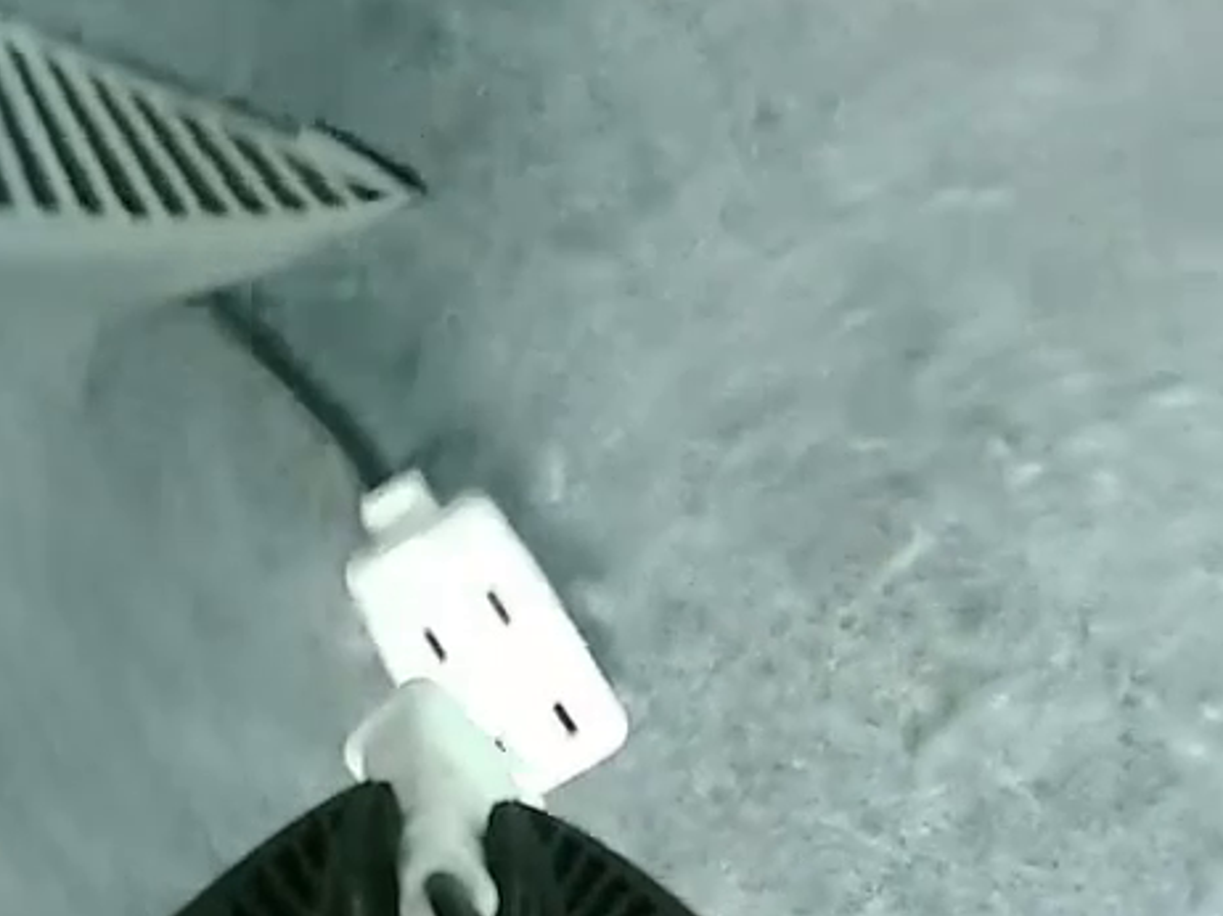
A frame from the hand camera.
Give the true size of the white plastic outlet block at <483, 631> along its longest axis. Probably 6.0 cm.
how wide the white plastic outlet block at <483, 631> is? roughly 3.1 cm
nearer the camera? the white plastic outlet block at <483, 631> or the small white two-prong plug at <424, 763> That's the small white two-prong plug.
